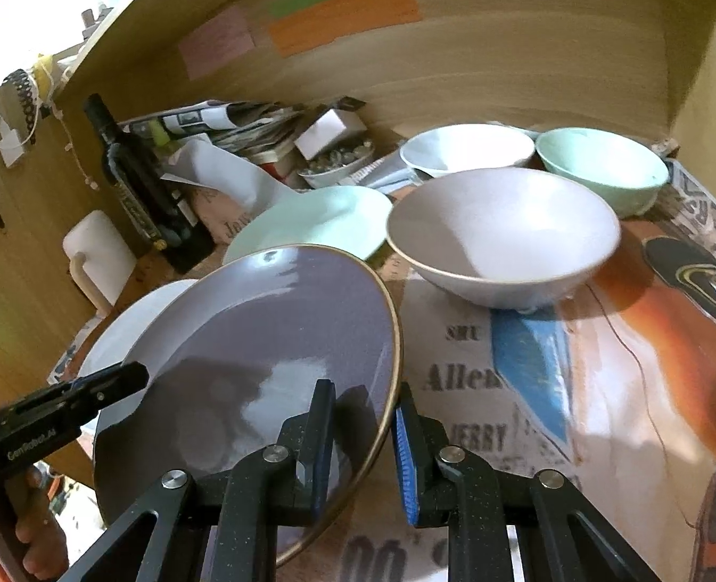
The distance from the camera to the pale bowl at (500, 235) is 25.7 centimeters.
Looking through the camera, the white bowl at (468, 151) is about 36.0 centimeters away.
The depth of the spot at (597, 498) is 9.5 centimeters.
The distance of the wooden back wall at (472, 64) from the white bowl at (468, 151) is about 11.7 centimeters.
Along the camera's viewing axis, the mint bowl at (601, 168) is 27.9 centimeters out.
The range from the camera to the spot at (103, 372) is 15.2 centimeters.
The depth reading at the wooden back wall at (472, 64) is 31.6 centimeters.
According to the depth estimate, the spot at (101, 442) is 13.9 centimeters from the camera.
